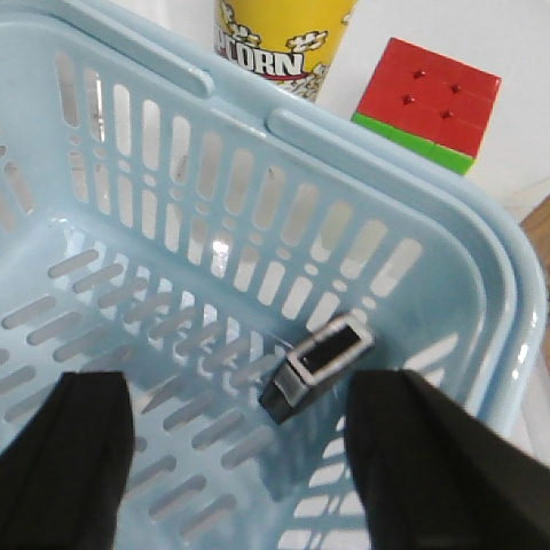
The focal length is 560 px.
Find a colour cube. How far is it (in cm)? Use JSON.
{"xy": [429, 102], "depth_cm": 40.4}
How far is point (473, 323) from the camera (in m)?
0.24
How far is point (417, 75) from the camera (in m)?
0.42
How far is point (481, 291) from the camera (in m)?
0.24
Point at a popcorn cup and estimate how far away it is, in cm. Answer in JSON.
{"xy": [283, 40], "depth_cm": 38.9}
